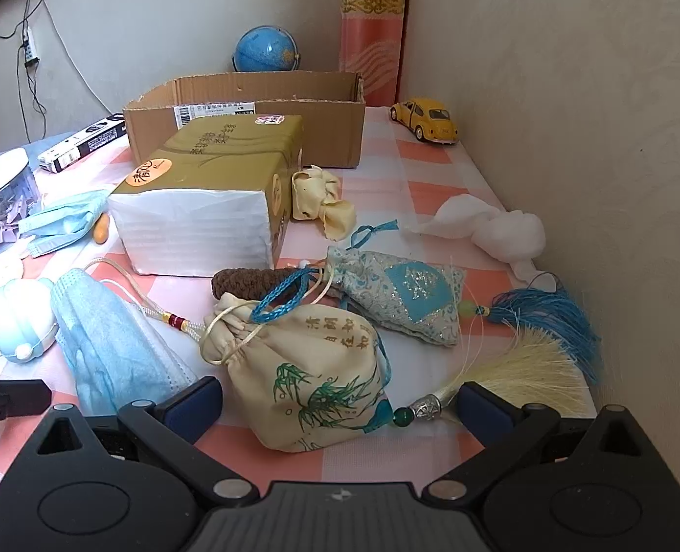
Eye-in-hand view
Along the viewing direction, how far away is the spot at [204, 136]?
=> ~8.8 inches
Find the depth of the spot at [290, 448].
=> ~4.9 inches
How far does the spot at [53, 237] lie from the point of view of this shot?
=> ~8.5 inches
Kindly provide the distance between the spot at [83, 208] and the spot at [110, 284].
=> ~2.7 inches
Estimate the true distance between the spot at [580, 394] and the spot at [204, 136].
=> ~10.9 inches
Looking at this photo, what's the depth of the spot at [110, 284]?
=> ~7.9 inches
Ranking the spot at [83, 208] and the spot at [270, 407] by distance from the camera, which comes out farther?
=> The spot at [83, 208]
